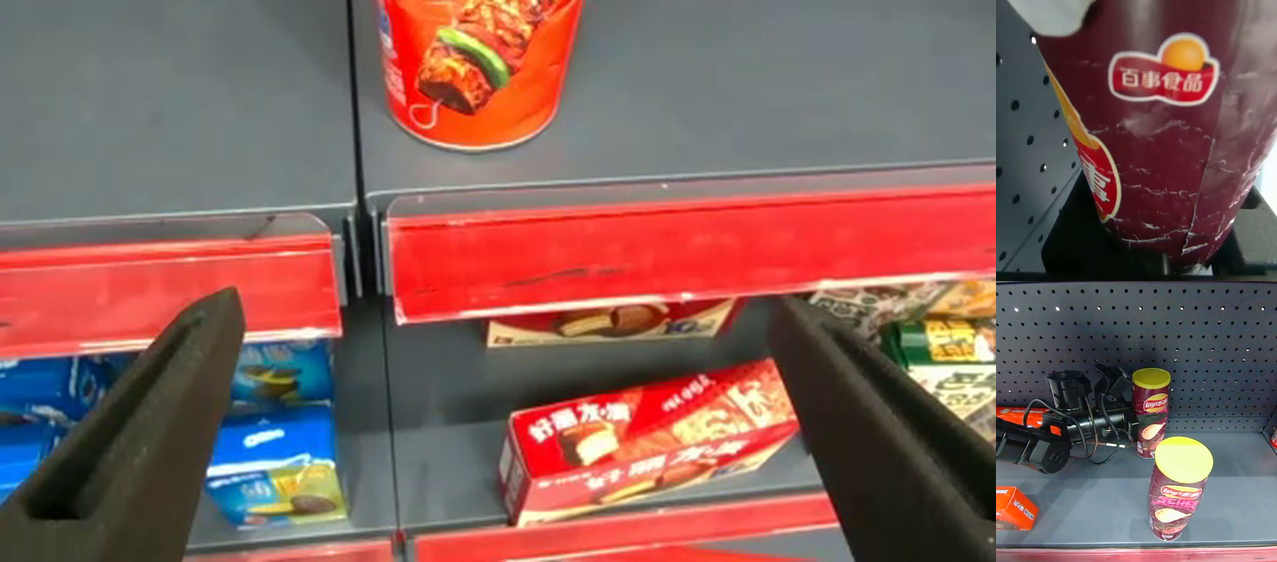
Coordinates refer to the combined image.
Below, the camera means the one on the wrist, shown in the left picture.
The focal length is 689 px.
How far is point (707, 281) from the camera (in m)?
0.264
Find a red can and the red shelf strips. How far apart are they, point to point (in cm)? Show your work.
Red can: pixel (476, 43), depth: about 21.8 cm
Red shelf strips: pixel (737, 242), depth: about 25.9 cm
Difference in the image plane: about 11.5 cm
Depth difference = 25.9 - 21.8 = 4.1 cm
Straight-line distance = sqrt(difference in the image plane^2 + depth difference^2) = sqrt(11.5^2 + 4.1^2) = 12.2 cm
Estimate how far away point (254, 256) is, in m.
0.239
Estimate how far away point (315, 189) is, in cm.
24.4
